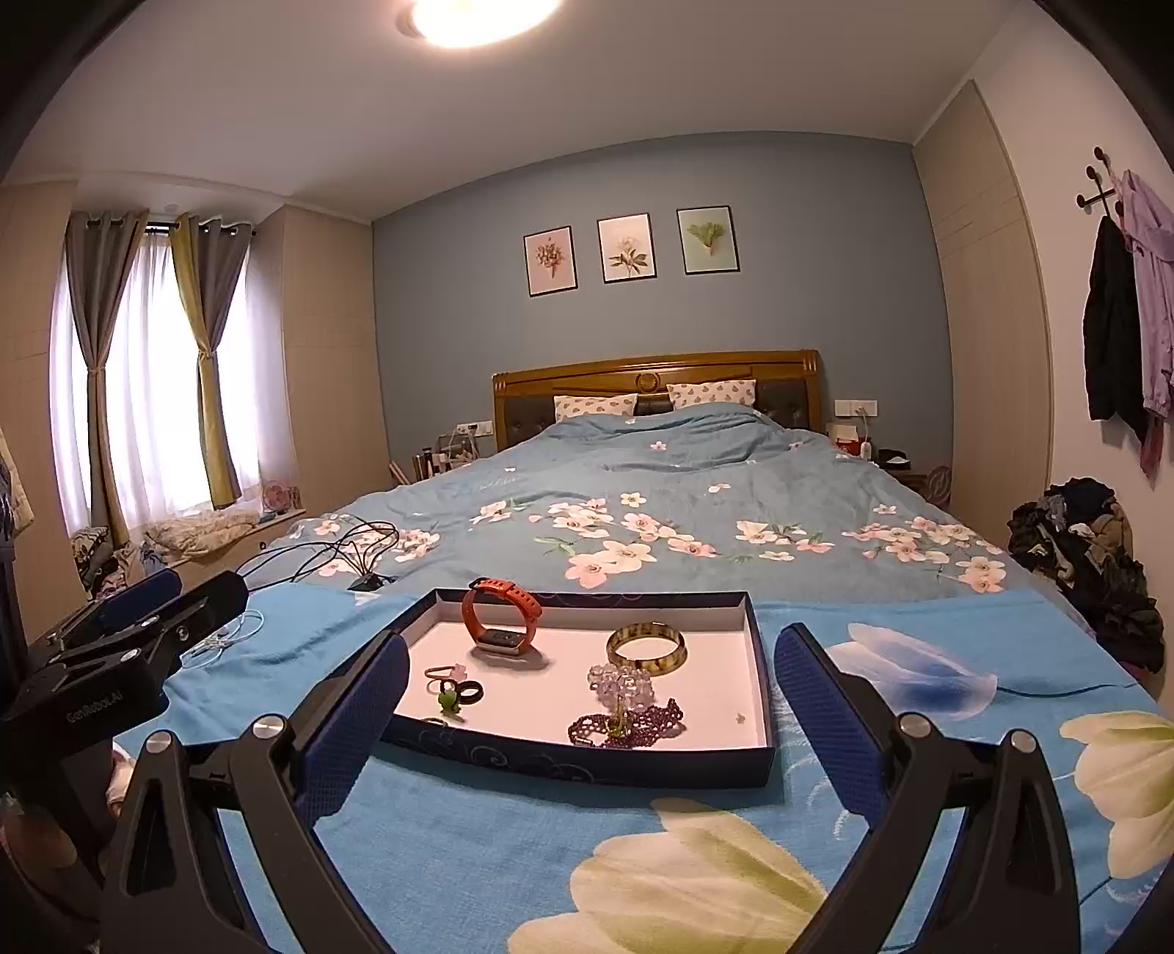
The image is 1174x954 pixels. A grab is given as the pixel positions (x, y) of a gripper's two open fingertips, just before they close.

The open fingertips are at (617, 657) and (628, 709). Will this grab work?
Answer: No

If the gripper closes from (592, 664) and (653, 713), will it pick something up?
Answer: Yes

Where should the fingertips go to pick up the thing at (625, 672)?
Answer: [[577, 678], [666, 684]]

